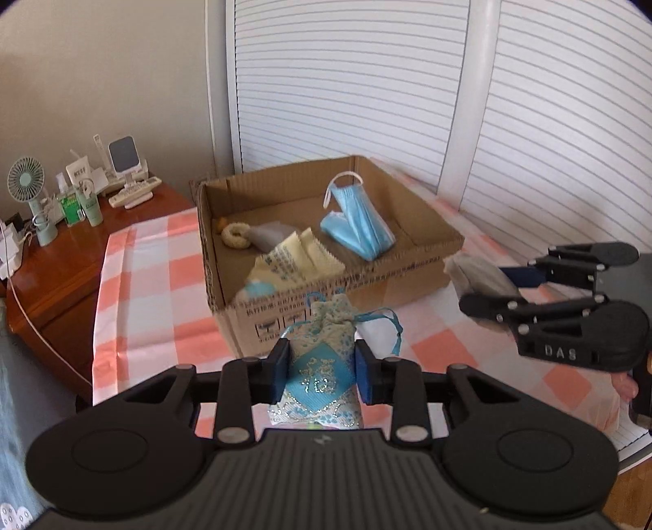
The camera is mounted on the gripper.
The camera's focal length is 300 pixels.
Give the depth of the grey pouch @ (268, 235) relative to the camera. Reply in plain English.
Approximately 0.347 meters.
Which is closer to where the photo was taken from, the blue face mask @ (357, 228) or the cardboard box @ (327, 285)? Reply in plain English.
Pretty sure it's the cardboard box.
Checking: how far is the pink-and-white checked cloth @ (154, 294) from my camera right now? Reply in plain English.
The depth is 0.328 meters.
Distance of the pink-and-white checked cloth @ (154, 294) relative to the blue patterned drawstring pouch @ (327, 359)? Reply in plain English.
I'd say 0.285 meters.
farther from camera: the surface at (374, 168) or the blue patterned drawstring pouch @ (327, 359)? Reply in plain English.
The surface at (374, 168) is deeper.
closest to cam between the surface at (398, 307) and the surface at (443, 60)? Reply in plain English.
Looks like the surface at (398, 307).
